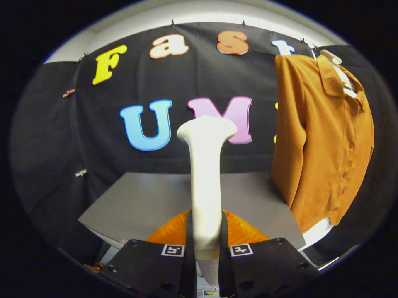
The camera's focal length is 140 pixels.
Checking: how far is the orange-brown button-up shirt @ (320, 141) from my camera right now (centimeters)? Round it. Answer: ~21 cm
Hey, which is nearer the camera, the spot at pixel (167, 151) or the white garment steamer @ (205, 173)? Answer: The white garment steamer @ (205, 173)
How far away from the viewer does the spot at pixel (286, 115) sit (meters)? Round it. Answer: ~0.23 m
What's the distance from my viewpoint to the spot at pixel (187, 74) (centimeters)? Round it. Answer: ~66 cm
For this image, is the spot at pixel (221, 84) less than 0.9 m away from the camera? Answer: Yes
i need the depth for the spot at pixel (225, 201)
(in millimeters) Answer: ~325 mm
